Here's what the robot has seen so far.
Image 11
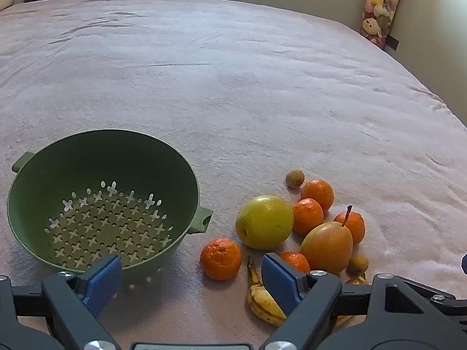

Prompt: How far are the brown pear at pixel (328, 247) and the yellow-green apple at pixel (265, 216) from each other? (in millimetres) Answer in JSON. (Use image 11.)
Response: {"value_mm": 79}

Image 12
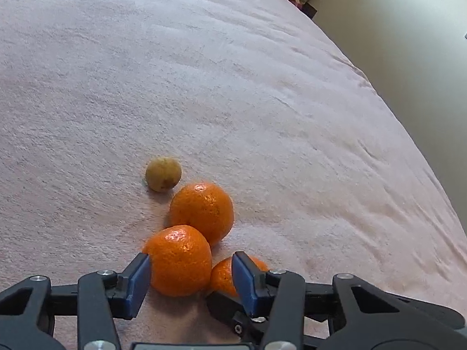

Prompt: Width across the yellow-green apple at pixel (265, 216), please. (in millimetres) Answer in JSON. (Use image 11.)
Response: {"value_mm": 66}

